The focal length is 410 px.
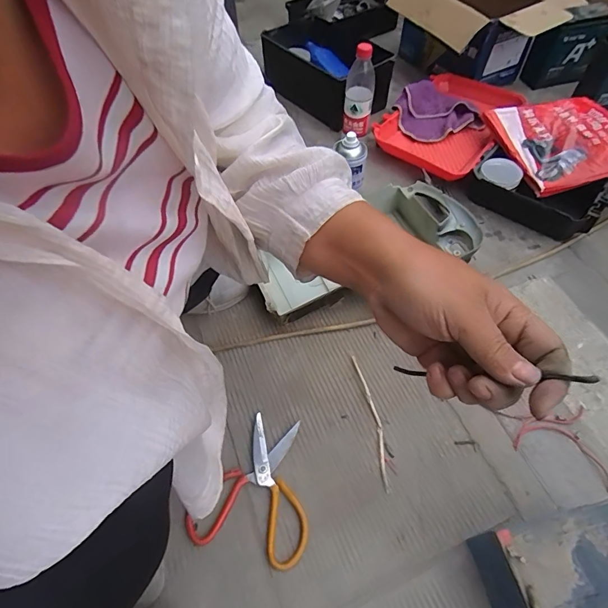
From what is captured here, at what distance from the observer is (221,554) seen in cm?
52.8

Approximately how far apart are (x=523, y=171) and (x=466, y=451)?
23.51 inches

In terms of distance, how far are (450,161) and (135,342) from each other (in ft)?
2.911

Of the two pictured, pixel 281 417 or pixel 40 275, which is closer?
pixel 40 275

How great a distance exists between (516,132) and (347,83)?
1.306ft

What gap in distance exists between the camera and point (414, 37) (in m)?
1.239

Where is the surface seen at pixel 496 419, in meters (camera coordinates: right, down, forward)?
(0.294, 0.176, 0.627)

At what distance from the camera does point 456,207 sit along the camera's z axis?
29.16 inches

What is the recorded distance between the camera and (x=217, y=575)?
51.3 cm

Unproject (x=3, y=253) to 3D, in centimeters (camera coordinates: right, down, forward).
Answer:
(-11.4, -1.9, 15.5)

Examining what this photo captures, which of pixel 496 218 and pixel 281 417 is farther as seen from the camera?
pixel 496 218

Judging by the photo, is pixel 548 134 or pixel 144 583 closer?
pixel 144 583

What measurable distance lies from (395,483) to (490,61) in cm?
111.2

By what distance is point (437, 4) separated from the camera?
1.090 m

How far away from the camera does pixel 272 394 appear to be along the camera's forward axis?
25.79 inches

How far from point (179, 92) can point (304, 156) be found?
137 mm

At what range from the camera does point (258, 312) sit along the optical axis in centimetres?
73.6

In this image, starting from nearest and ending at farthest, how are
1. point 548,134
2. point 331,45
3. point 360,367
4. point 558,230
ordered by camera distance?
point 360,367 → point 558,230 → point 548,134 → point 331,45

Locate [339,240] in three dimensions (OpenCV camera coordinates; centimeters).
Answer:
(2.6, -4.6, 30.1)

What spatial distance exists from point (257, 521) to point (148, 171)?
481 millimetres

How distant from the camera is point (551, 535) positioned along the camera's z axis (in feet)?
1.489

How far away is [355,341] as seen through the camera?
71.4 cm

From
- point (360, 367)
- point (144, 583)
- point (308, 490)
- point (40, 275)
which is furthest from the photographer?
point (360, 367)
